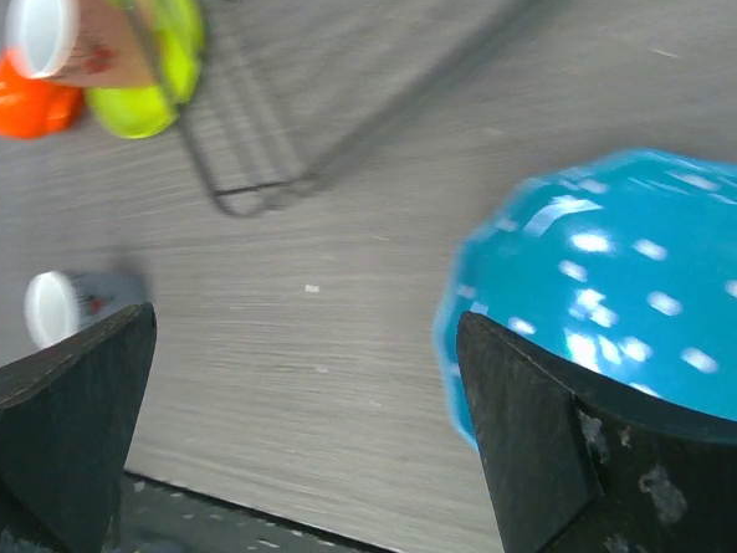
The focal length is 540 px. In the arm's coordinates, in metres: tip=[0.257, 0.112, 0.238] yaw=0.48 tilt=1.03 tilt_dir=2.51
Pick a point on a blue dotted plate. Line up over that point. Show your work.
Blue dotted plate: at (653, 280)
Spot straight below the gripper: (500, 287)
Offset right in the picture ≈ 0.072 m
Offset up in the picture ≈ 0.006 m
Picture right, in the arm's axes = (cos(yaw), sin(yaw)) = (cos(0.48), sin(0.48)) = (0.887, 0.462)
Picture up, in the arm's axes = (-sin(yaw), cos(yaw)) = (-0.462, 0.887)
Move = offset right × picture right + offset up × picture up = 0.072 × (0.887, 0.462) + 0.006 × (-0.462, 0.887) = (0.061, 0.039) m
Target = tip + move = (0.257, 0.112) + (0.061, 0.039) = (0.318, 0.151) m
Length of the move = √(0.061² + 0.039²) = 0.072 m
Lined up before the move (within 0.02 m)? 0.072 ≥ 0.02, so no
